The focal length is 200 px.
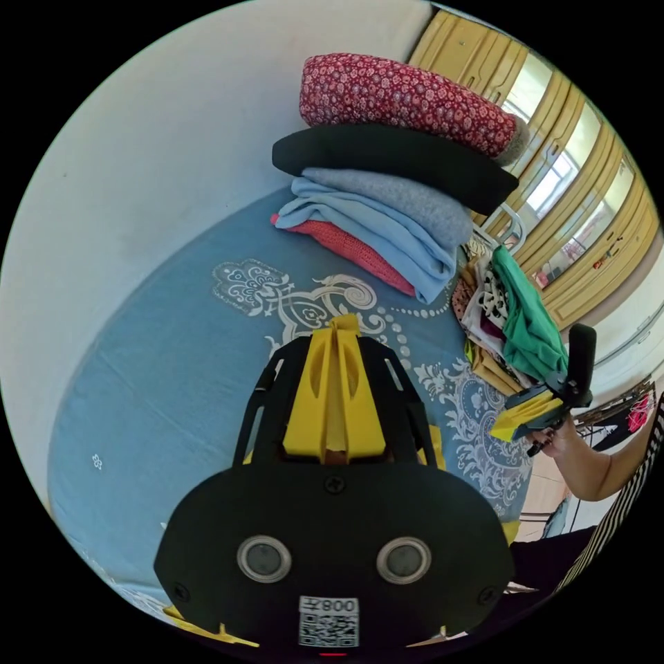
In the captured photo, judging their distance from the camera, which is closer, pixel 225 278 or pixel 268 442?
pixel 268 442

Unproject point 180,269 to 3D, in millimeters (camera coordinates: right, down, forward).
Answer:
(-279, -124, 272)

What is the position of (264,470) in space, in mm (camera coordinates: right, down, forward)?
(-22, 41, 49)

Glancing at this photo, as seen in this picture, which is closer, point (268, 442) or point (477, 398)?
point (268, 442)

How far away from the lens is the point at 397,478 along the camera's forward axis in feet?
0.16

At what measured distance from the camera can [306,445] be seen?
62 mm

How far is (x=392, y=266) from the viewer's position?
30.5cm

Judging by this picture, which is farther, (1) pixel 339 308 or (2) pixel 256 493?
(1) pixel 339 308

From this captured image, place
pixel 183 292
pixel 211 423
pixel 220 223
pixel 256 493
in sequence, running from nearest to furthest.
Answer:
pixel 256 493, pixel 211 423, pixel 183 292, pixel 220 223

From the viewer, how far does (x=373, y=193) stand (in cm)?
25.9

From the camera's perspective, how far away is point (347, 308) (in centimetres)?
33.0

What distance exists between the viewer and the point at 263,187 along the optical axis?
0.40 meters

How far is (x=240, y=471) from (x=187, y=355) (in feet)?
0.82

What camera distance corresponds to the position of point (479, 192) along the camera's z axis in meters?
0.19

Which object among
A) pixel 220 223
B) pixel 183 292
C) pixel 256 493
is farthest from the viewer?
pixel 220 223

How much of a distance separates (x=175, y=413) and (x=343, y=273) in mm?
359

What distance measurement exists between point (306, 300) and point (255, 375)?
14.4 centimetres

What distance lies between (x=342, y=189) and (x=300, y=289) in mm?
194

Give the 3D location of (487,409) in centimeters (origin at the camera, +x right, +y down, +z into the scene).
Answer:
(32.1, 14.9, 31.9)

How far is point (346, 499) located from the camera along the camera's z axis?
0.142 feet

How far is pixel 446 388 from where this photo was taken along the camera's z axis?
0.31 meters

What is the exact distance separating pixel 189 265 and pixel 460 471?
0.61 m

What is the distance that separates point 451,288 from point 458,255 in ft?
0.70
